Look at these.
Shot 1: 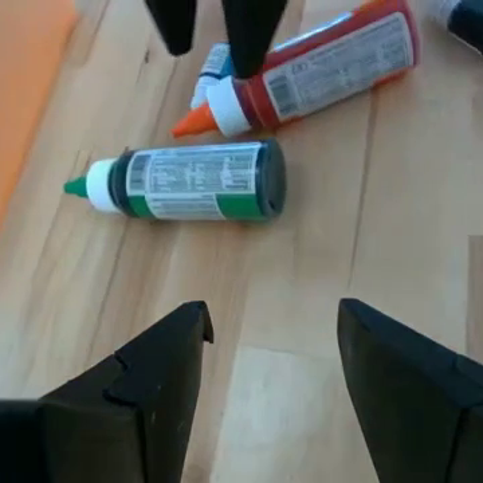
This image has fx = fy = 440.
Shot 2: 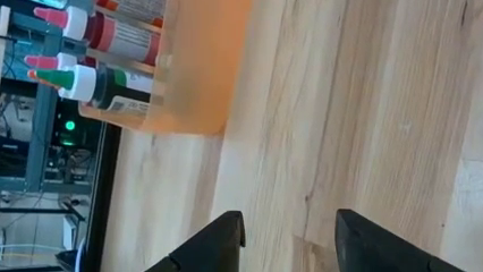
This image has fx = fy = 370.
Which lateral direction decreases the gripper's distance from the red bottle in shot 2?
left
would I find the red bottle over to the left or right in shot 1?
right
